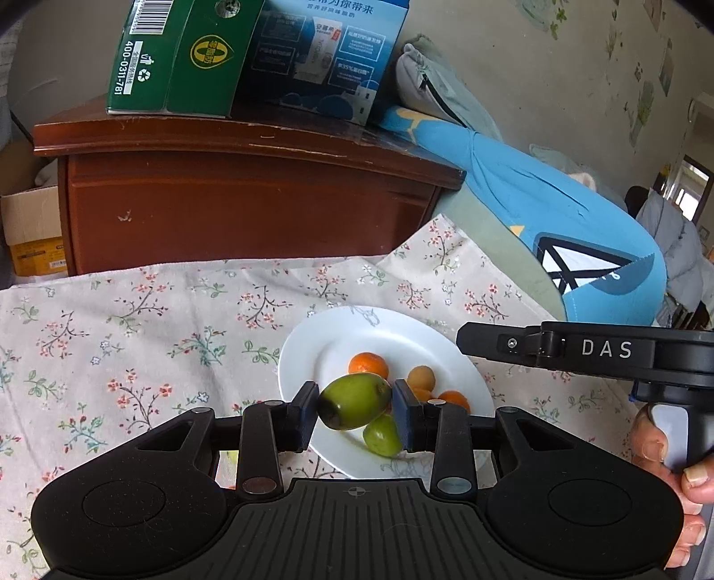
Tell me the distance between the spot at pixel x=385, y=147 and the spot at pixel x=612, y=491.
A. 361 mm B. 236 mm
A
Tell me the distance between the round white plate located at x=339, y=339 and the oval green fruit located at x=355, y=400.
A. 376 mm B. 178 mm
B
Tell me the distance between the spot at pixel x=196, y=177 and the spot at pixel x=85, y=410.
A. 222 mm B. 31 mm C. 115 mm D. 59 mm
A
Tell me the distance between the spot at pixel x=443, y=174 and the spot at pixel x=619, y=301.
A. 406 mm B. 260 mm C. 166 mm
B
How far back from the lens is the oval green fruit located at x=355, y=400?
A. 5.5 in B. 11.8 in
A
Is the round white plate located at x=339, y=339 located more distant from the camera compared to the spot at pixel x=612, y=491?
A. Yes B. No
A
